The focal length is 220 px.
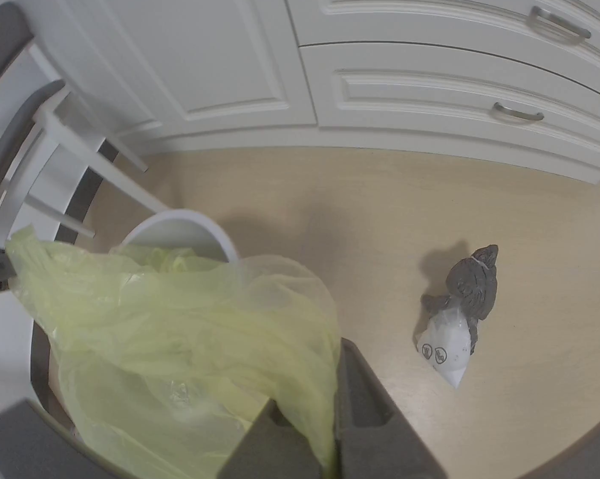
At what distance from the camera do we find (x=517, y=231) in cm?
32.7

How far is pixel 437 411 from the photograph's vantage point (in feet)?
0.895

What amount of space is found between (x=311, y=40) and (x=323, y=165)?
0.908ft

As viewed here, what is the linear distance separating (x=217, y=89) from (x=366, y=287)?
0.507 meters

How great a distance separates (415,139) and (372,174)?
127 mm

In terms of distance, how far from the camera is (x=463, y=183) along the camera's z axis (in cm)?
39.5

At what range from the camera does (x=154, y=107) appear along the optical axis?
474 mm

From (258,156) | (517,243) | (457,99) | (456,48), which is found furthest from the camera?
(258,156)

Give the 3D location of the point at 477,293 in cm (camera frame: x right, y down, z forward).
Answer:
(23.9, 7.7, 23.9)

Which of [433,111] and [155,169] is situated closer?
[433,111]

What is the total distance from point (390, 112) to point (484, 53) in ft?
0.654

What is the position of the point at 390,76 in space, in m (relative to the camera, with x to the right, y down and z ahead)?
(0.147, -0.274, 0.293)

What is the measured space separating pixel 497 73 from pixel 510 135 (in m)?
0.153

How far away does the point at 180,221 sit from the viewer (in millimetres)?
245

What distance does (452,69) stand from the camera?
0.781ft

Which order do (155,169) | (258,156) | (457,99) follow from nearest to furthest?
(457,99)
(258,156)
(155,169)

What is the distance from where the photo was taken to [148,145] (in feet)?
2.155

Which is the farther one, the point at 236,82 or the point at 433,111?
the point at 236,82

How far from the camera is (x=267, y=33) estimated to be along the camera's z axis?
0.269 m

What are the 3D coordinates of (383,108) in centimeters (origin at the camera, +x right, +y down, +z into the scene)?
(15.6, -25.1, 35.9)

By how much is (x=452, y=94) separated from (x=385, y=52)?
141mm

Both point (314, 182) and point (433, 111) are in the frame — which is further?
point (314, 182)

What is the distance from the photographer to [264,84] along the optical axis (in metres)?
0.374
